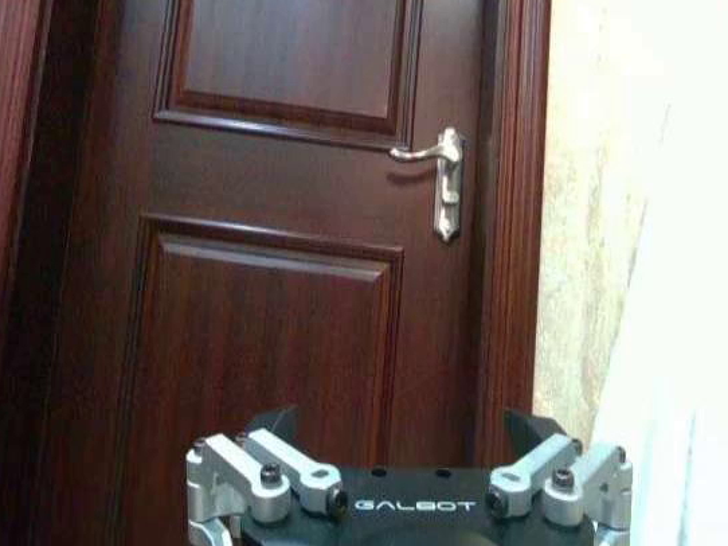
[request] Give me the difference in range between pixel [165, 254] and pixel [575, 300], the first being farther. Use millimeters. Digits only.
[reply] 105
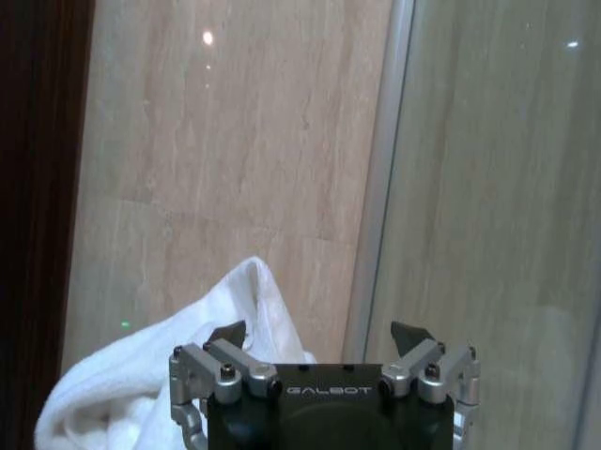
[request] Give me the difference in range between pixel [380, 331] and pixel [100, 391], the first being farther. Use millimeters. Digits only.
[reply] 265
